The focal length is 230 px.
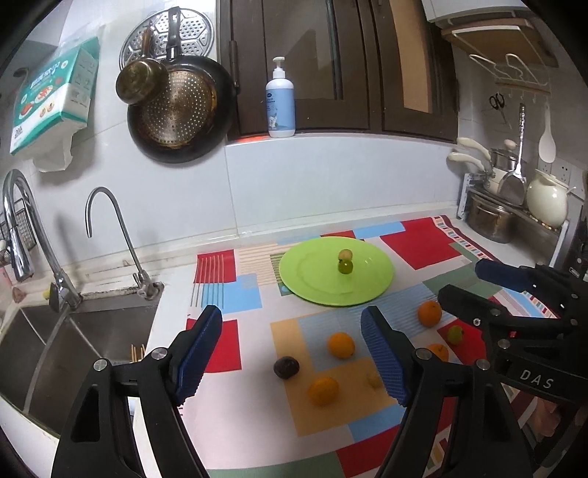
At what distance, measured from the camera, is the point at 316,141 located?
44.9 centimetres

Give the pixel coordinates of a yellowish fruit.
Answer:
(345,253)

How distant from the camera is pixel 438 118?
0.533m

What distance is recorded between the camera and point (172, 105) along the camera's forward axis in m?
0.306

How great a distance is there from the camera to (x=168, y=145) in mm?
347

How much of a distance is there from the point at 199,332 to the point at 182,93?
16.23 inches

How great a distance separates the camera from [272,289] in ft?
1.344

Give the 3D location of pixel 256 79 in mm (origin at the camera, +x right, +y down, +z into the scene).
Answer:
(-79, -391, 405)

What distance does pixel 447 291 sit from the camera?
121mm

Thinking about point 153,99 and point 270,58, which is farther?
point 270,58

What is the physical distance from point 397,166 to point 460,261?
292mm

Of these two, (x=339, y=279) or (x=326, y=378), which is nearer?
(x=326, y=378)

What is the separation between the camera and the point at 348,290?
1.261 feet

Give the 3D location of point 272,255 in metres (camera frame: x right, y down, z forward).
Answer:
(-0.041, 0.013, 0.498)

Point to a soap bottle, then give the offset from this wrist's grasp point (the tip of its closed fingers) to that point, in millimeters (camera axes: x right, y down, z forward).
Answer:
(280, 102), offset (-23, -339, 264)

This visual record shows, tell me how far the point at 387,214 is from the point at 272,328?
0.434 metres

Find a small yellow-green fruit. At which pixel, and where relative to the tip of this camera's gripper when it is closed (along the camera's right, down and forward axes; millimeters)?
[454, 334], offset (238, 88, 118)

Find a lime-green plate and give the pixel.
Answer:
[312, 283]

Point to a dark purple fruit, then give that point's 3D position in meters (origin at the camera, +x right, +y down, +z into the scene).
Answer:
(285, 367), at (-0.007, 0.141, 0.244)

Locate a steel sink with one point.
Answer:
[91, 331]

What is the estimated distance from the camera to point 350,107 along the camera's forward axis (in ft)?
1.589

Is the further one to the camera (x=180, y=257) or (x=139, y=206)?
(x=180, y=257)

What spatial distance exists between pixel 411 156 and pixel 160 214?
25.65 inches
